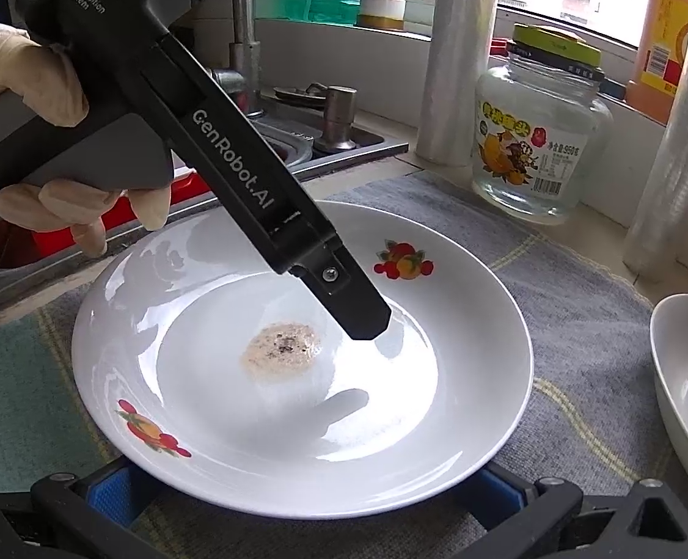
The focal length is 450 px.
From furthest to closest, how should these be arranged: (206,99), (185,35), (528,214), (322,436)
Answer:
(185,35) > (528,214) > (322,436) > (206,99)

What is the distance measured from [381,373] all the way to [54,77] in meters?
0.163

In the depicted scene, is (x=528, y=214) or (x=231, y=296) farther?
(x=528, y=214)

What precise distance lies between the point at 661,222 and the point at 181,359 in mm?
334

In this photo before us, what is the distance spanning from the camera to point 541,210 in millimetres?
339

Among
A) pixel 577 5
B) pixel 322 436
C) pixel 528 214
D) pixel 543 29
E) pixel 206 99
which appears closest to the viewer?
pixel 206 99

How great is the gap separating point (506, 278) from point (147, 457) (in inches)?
8.93

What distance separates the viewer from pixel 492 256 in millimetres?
284

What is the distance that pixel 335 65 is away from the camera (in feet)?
1.810

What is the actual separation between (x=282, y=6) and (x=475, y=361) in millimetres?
641

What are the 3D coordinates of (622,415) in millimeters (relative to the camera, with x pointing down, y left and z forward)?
(61, -138, 185)

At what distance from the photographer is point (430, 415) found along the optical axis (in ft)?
0.503

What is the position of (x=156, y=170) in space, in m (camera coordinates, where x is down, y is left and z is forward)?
(-0.045, 0.073, 0.167)

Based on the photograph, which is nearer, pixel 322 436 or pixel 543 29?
pixel 322 436

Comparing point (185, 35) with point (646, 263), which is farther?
point (185, 35)

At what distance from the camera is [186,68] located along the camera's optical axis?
0.117 meters

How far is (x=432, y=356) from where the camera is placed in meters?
0.180

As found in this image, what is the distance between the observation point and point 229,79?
1.559 ft

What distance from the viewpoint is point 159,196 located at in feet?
0.577

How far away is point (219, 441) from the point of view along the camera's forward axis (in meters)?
0.139

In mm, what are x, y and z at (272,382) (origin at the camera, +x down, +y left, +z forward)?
(38, 26, 165)

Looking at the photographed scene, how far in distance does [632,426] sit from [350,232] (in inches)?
6.61

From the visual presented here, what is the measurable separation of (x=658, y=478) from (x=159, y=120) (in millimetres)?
242
